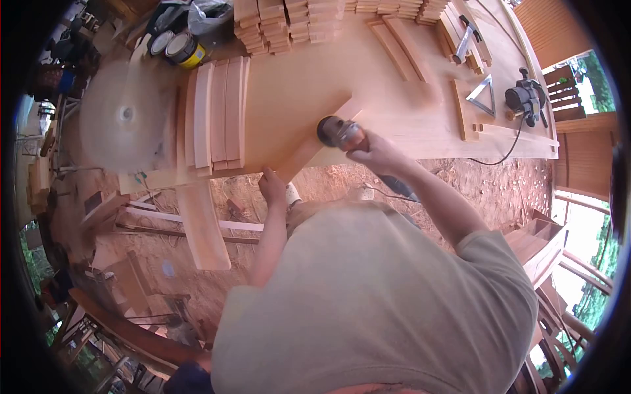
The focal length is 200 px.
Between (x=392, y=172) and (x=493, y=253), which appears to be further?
(x=392, y=172)

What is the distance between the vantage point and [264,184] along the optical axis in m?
0.534

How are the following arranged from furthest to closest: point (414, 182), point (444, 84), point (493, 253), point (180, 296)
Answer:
1. point (180, 296)
2. point (444, 84)
3. point (414, 182)
4. point (493, 253)

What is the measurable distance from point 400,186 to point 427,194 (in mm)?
111

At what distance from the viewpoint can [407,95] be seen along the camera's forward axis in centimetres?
53.7

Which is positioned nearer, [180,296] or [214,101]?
[214,101]

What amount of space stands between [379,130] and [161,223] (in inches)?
69.24

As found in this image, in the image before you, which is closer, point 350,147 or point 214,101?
point 350,147

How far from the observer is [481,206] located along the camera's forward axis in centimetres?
131.9

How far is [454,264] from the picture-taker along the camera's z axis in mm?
199

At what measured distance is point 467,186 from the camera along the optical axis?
1317 millimetres

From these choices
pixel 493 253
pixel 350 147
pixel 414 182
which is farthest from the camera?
pixel 350 147

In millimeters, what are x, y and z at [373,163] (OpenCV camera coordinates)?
(124, -63, 423)

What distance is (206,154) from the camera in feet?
1.652

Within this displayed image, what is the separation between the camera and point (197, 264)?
61.0 cm

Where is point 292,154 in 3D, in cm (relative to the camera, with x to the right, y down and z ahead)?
(-6.6, -10.6, 54.9)

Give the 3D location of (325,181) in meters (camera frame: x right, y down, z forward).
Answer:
(0.062, -0.070, 1.347)

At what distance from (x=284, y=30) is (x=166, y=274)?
1915mm

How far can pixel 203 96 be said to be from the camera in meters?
0.477

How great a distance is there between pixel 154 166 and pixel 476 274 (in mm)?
835

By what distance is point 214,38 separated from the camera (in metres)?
0.500

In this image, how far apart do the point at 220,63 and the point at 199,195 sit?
17.14 inches

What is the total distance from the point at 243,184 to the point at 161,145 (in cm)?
87.2
